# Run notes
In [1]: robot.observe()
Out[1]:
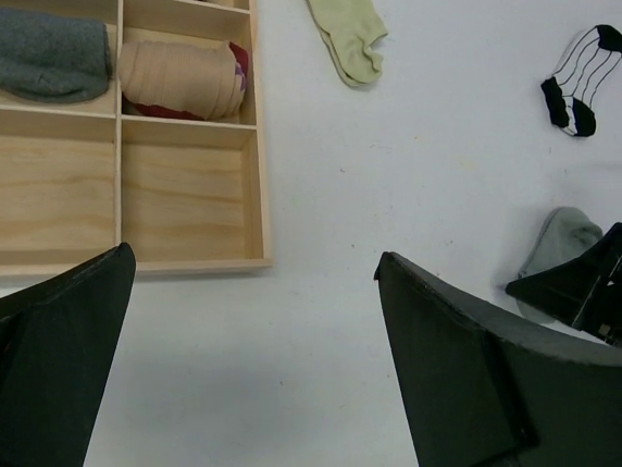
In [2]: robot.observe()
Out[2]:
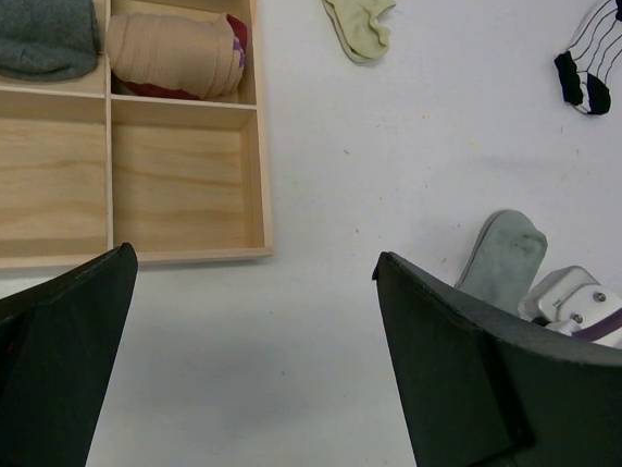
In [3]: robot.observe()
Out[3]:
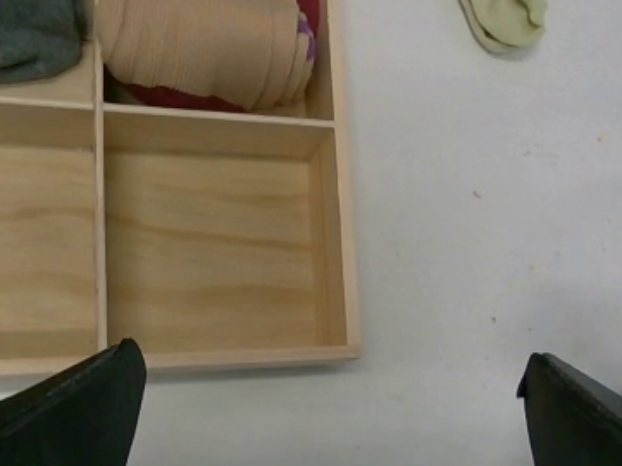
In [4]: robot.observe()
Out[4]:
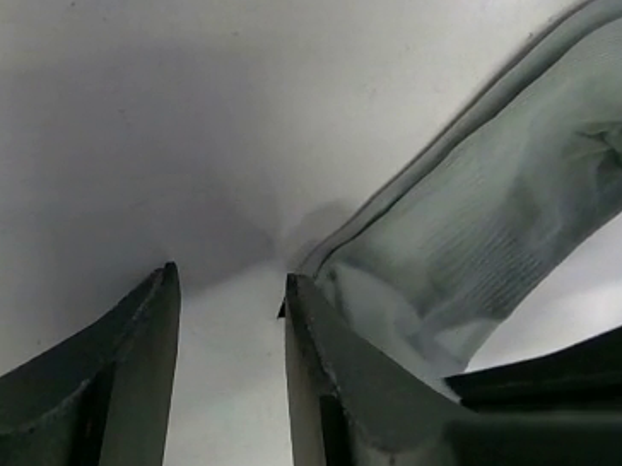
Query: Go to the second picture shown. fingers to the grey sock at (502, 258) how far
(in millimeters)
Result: 393 millimetres.
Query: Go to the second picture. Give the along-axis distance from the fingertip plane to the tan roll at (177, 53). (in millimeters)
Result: 195 millimetres more.
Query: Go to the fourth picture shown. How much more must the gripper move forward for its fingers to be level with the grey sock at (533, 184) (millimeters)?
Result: About 49 millimetres, forward only.
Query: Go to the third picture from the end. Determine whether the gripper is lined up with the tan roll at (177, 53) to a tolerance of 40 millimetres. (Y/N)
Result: N
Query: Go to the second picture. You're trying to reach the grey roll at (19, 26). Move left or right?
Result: From what I can see, left.
